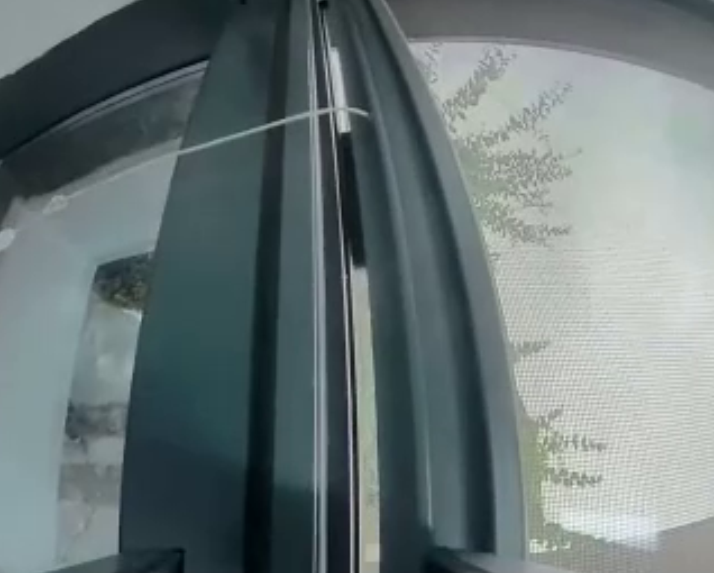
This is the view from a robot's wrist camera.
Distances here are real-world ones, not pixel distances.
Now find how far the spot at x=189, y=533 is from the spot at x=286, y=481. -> 4.7cm
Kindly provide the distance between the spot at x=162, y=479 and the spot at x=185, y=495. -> 1.2cm
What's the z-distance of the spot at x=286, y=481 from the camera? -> 9.6cm
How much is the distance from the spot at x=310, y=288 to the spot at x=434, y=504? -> 8.6cm
